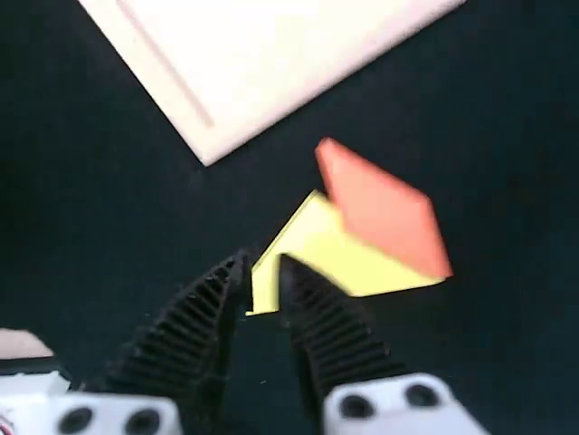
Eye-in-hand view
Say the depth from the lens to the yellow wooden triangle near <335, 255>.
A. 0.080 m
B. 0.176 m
B
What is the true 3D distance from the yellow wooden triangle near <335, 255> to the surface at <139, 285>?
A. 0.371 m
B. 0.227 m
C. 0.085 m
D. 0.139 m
C
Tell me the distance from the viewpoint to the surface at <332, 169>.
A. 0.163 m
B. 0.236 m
A
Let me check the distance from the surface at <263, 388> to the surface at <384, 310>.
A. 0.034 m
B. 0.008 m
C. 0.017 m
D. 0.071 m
D
